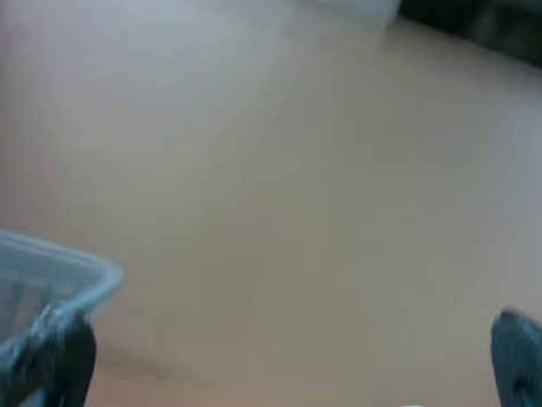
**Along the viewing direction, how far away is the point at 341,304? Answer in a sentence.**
It's roughly 69.0 centimeters from the lens.

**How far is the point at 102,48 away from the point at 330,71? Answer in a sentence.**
I'd say 39.7 centimeters.

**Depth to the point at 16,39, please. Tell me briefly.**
Roughly 65.8 centimeters from the viewpoint.

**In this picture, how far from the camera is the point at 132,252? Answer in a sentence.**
The camera is 68.9 centimeters from the point at 132,252.

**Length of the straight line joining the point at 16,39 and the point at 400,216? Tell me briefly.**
Looks like 74.0 centimeters.

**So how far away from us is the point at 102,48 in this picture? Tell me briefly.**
Estimated at 65.5 centimeters.

